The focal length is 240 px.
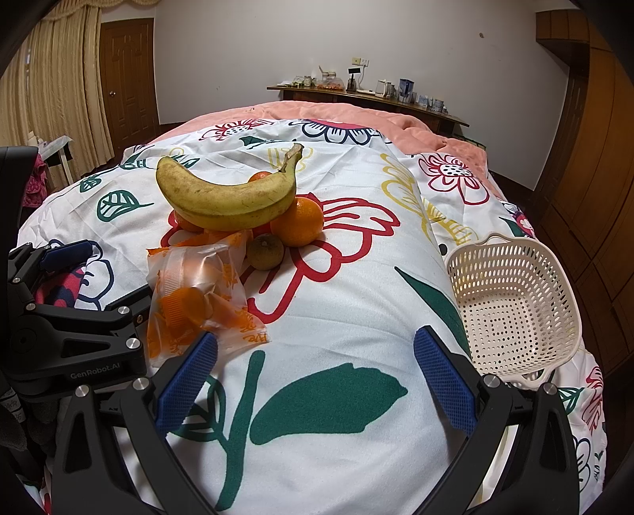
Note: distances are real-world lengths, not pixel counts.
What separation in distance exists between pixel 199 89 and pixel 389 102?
2.544 meters

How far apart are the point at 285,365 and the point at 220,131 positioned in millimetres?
680

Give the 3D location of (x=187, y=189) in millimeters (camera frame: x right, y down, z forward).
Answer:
(-85, -48, 141)

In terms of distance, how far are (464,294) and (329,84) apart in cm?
250.0

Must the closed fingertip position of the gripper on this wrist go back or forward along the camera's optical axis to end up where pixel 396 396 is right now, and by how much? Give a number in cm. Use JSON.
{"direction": "back", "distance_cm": 4.5}

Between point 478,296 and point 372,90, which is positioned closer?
point 478,296

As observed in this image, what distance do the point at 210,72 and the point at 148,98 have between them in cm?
111.9

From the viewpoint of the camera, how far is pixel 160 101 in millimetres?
2607

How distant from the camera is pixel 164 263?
118 mm

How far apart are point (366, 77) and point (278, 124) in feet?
7.964

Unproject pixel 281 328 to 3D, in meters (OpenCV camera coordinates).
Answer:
(-0.018, 0.035, 0.123)

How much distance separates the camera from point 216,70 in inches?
88.92

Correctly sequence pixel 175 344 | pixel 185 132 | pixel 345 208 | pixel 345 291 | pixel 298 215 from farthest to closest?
pixel 185 132 > pixel 345 208 > pixel 298 215 > pixel 345 291 > pixel 175 344

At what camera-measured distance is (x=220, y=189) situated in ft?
0.477

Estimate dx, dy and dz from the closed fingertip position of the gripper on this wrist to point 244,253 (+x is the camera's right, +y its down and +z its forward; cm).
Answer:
(-4.6, -4.2, 2.1)

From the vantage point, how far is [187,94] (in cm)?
252.1

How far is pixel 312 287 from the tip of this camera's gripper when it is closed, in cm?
2.6

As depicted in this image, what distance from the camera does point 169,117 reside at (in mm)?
2812

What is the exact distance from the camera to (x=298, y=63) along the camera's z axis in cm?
209.6

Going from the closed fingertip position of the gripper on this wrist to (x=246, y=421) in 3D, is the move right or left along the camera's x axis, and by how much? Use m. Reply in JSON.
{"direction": "left", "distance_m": 0.029}

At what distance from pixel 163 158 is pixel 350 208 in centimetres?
16.8

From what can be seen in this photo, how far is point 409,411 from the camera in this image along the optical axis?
0.078m

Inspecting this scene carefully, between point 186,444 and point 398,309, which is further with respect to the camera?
point 398,309

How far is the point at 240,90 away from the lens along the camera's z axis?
243.1 centimetres

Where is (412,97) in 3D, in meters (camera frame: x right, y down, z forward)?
(1.001, -1.692, 1.951)

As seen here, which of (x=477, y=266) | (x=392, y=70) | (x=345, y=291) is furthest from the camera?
(x=392, y=70)
